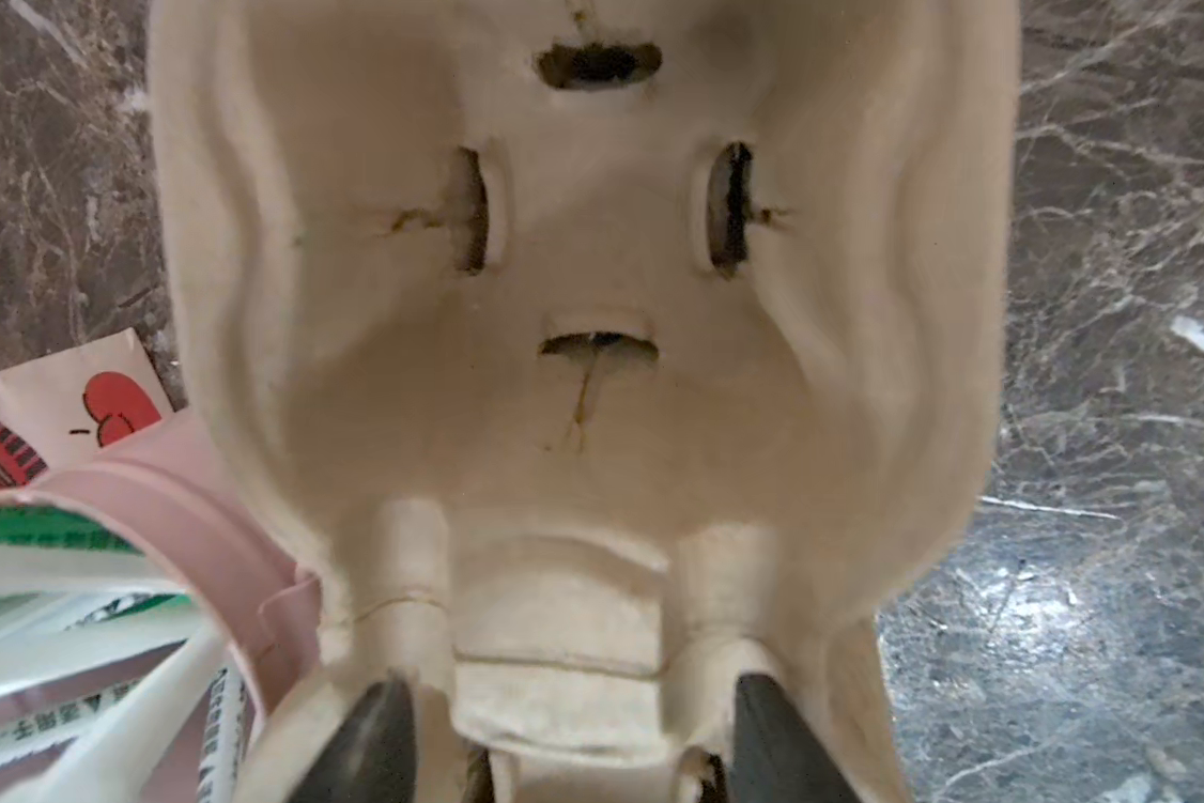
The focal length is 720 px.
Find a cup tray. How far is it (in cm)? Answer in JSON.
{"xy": [580, 117], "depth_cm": 12.5}
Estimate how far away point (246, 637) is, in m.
0.14
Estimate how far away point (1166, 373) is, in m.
0.19
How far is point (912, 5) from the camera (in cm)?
7.9
